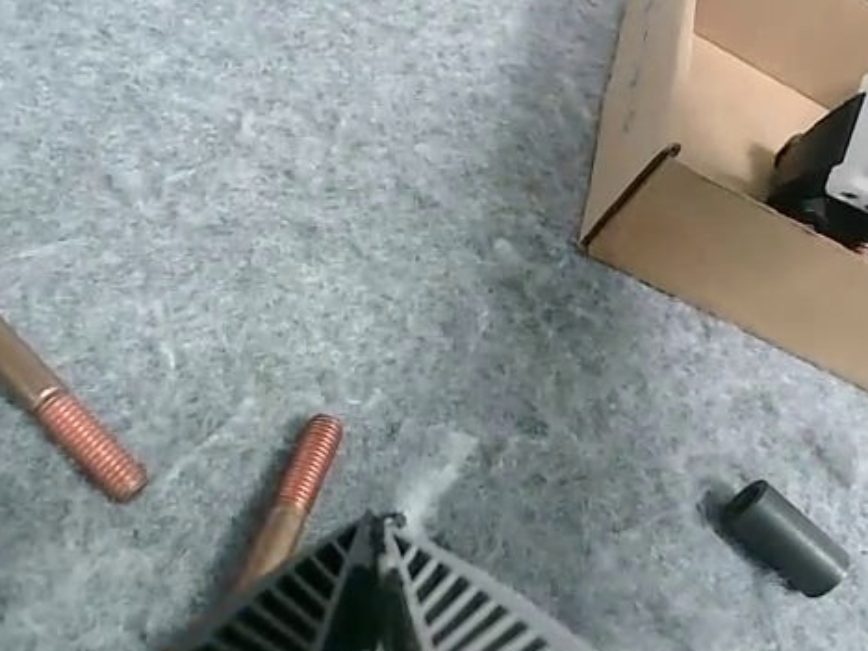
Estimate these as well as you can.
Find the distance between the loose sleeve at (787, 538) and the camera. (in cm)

Relative to the camera, the loose sleeve at (787, 538) sits at a depth of 24.3cm.

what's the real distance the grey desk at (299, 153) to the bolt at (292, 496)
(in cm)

From the grey desk at (299, 153) to the bolt at (292, 496) it is 11.5cm.

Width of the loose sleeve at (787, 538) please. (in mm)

The real width of the loose sleeve at (787, 538) is roughly 19mm.

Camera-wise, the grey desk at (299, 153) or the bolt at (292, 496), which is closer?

The grey desk at (299, 153) and the bolt at (292, 496) differ in depth, and the closer of them is the bolt.

